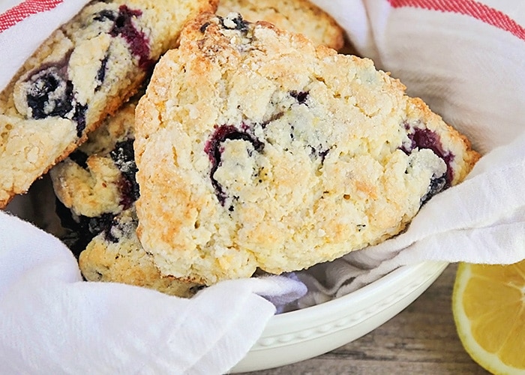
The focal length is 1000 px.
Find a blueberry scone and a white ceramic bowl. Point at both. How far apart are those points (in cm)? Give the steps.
Blueberry scone: at (278, 152), depth ≈ 31.5 cm
White ceramic bowl: at (337, 319), depth ≈ 32.1 cm
Gap across the image ≈ 5.7 cm
Depth gap = 32.1 - 31.5 = 0.6 cm
Straight-line distance = sqrt(gap across the image^2 + depth gap^2) = sqrt(5.7^2 + 0.6^2) = 5.7 cm
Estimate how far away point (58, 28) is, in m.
0.35
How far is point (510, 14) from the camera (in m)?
0.36
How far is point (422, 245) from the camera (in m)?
0.32
